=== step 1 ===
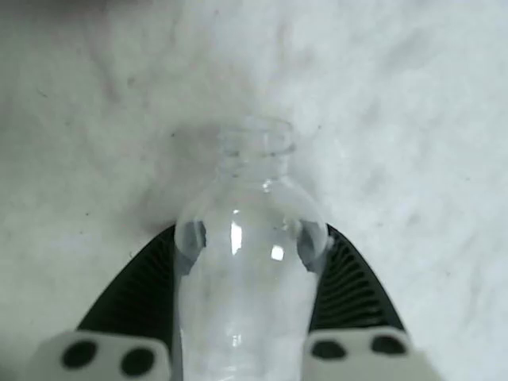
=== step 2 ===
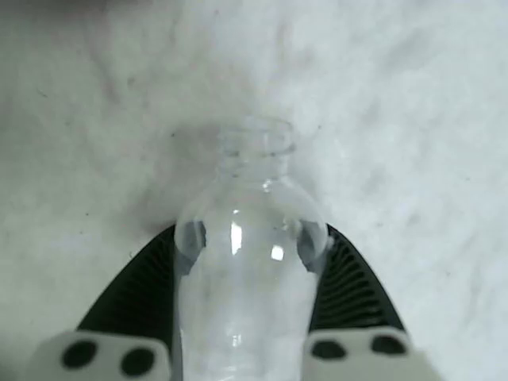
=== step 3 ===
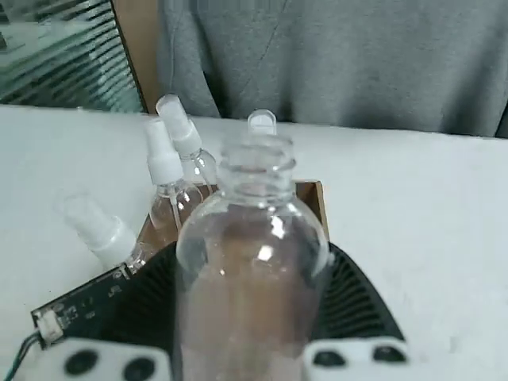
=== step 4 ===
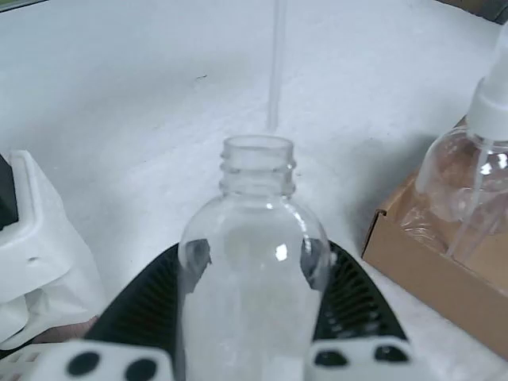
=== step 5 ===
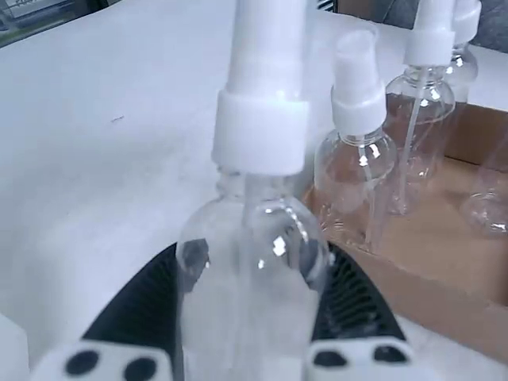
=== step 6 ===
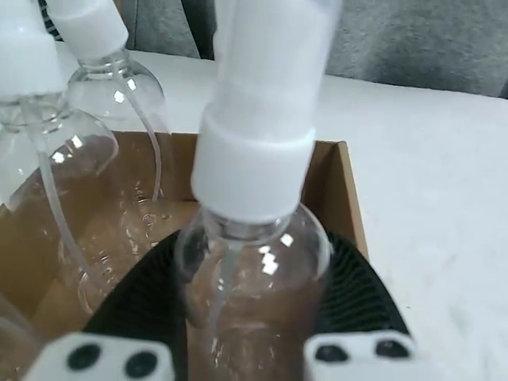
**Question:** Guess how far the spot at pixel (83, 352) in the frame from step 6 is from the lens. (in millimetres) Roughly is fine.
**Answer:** 74

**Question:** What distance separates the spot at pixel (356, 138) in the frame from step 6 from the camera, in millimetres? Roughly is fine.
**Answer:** 265

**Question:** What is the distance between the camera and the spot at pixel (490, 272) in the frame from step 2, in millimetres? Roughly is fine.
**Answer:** 153

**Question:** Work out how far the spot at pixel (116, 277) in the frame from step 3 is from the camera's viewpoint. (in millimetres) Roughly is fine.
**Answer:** 196

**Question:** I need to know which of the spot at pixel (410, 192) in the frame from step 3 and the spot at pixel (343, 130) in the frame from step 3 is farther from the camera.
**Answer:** spot at pixel (343, 130) in the frame from step 3

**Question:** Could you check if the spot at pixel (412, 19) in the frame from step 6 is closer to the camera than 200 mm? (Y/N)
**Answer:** N

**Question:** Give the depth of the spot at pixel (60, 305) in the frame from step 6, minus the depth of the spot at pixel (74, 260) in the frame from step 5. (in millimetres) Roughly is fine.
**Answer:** -105

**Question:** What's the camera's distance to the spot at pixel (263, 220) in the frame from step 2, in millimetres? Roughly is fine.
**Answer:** 138

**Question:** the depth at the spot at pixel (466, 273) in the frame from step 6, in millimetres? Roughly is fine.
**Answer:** 182

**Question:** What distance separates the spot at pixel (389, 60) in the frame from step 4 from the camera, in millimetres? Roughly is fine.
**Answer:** 371

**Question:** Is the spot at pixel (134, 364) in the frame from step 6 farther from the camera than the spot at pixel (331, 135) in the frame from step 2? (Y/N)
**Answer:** N

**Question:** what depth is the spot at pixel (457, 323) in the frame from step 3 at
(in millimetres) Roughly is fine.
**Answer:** 263

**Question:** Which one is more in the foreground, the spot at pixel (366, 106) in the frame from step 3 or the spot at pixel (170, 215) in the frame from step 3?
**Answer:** spot at pixel (170, 215) in the frame from step 3

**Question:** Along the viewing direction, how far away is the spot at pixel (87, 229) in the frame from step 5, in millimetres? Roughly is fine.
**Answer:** 299

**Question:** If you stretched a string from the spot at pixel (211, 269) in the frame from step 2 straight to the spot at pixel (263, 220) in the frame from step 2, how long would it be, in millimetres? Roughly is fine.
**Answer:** 29

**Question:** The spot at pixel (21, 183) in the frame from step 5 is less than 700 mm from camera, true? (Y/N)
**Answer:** Y

